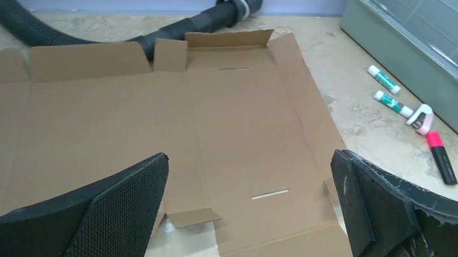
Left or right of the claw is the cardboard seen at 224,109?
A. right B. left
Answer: B. left
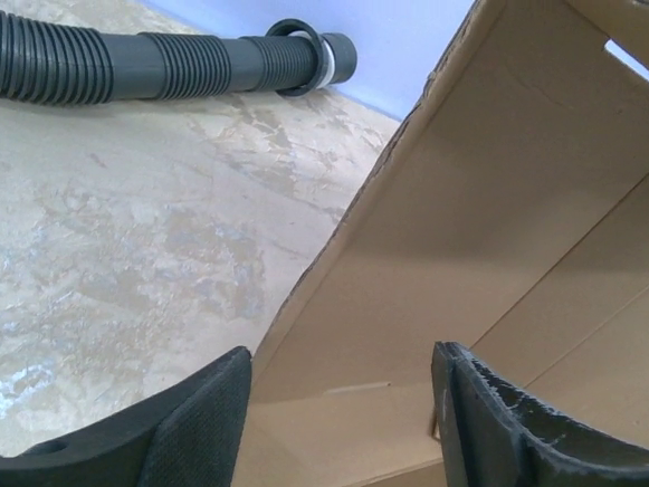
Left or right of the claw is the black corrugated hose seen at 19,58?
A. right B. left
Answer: B. left
